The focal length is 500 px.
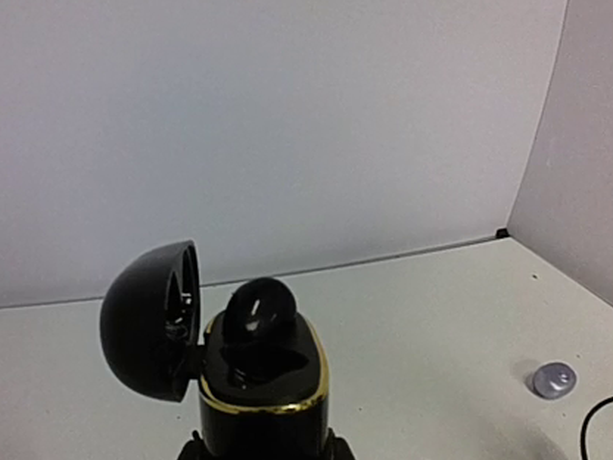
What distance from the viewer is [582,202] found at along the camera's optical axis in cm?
86.7

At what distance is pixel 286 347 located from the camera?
0.094 m

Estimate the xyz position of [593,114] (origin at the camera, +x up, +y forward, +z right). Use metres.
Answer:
(0.208, 0.820, 0.542)

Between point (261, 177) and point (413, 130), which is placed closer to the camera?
point (261, 177)

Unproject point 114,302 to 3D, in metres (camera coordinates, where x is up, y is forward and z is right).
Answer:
(-0.015, 0.095, -0.038)

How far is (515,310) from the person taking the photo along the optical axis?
732mm

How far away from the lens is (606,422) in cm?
51.7

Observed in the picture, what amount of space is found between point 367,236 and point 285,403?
28.89 inches

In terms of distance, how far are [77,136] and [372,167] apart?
0.423 m

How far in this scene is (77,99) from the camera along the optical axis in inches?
18.89

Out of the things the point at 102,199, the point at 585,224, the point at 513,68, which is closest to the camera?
the point at 102,199

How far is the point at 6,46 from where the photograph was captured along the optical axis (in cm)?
41.3

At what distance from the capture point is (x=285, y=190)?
68.0 cm

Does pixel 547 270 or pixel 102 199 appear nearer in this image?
pixel 102 199

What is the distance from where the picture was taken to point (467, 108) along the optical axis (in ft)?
2.597

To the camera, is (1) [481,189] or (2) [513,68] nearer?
(2) [513,68]

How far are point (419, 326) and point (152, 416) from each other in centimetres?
37.2

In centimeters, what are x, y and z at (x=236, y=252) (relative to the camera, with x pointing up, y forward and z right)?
(-3.2, 69.0, -9.7)

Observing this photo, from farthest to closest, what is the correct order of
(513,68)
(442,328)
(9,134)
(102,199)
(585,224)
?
(585,224)
(513,68)
(442,328)
(102,199)
(9,134)

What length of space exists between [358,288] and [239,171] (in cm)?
24.4

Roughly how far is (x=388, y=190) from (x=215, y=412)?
2.363 feet

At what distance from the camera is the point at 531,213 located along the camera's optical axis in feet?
3.188

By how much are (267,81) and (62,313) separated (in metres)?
0.374
